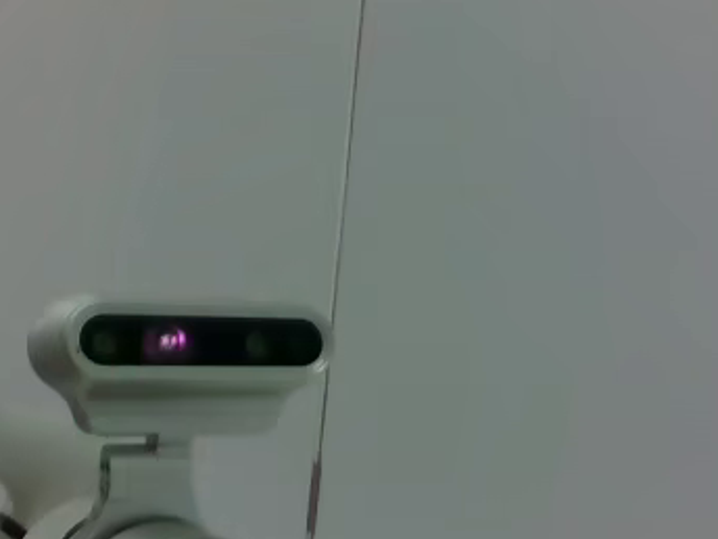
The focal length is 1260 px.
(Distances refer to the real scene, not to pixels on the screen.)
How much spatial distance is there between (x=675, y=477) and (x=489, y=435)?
0.398 feet

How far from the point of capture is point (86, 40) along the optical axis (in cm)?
73.2

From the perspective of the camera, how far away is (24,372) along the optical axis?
0.73 m

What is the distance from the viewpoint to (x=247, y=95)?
2.444 ft

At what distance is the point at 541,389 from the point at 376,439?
106 millimetres

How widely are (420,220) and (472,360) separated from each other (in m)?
0.09

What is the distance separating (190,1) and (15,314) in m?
0.21

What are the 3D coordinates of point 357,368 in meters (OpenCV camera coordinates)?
(-0.001, 0.059, 0.754)

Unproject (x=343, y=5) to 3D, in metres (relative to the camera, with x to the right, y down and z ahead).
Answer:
(-0.009, -0.154, 0.752)

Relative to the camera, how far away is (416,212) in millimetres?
760

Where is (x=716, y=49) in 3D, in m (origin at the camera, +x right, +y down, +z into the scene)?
(0.217, -0.133, 0.791)

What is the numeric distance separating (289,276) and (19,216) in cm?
15.9

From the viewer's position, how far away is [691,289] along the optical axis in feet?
2.58

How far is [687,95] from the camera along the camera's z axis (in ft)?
2.59

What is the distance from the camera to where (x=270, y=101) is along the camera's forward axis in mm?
747

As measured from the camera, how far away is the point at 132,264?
737 mm

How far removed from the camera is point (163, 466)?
0.42 m

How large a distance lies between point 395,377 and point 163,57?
231mm
